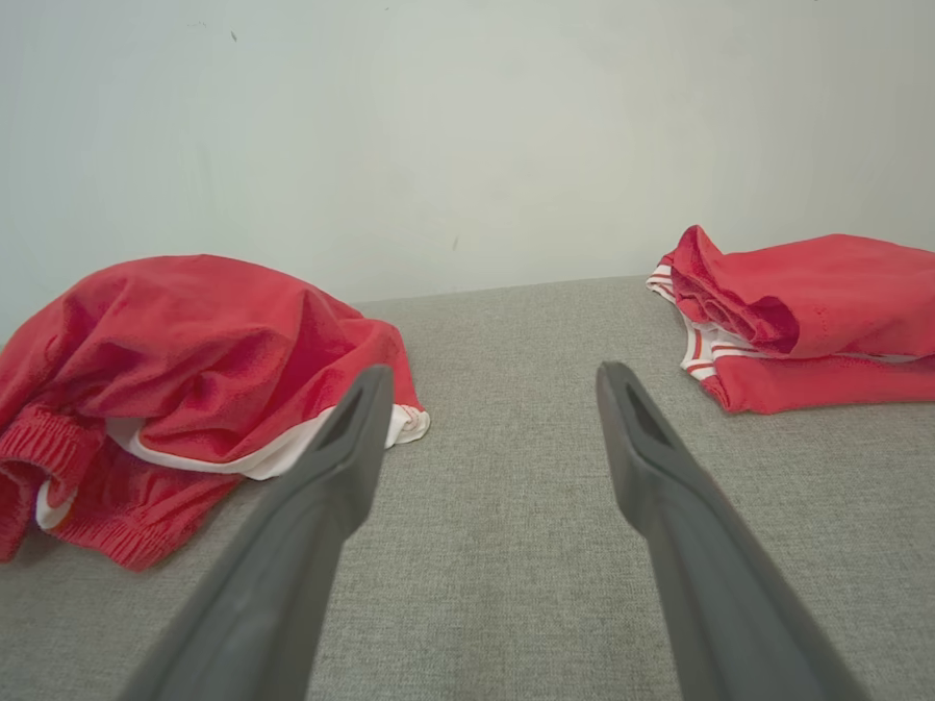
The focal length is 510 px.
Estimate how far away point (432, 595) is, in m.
0.195
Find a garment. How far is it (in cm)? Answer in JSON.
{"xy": [162, 386], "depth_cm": 21.1}
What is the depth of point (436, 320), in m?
0.400
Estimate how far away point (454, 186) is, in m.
0.570
